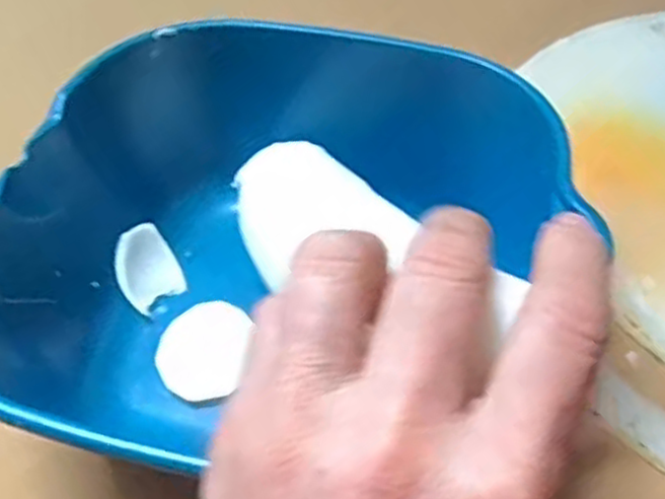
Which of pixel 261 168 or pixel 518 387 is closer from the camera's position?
pixel 518 387

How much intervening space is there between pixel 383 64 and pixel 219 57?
0.255ft

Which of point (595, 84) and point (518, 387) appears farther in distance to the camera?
point (595, 84)

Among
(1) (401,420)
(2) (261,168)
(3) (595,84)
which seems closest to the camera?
(1) (401,420)

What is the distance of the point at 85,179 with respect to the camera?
1.108 ft

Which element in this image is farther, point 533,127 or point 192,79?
point 192,79

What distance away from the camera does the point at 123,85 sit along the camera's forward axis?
0.349m

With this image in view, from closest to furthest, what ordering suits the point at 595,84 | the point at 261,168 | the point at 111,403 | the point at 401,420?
the point at 401,420
the point at 111,403
the point at 261,168
the point at 595,84

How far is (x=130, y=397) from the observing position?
314mm

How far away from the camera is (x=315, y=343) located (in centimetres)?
15.1

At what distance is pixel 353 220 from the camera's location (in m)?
0.300

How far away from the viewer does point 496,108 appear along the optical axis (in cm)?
32.7

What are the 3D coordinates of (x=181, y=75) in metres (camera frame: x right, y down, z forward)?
(-0.071, -0.082, 0.356)

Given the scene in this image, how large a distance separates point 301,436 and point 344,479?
13 millimetres

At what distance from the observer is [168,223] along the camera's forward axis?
0.368 meters

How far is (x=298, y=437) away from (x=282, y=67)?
0.805 ft

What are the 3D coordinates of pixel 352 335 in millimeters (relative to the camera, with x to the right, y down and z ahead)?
(4, 18, 154)

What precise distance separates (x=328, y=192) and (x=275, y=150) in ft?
0.142

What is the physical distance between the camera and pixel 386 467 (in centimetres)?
13.5

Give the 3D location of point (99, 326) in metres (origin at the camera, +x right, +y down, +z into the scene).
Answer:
(-0.100, 0.033, 0.326)

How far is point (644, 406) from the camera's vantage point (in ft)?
0.987

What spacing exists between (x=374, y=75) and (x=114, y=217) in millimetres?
137
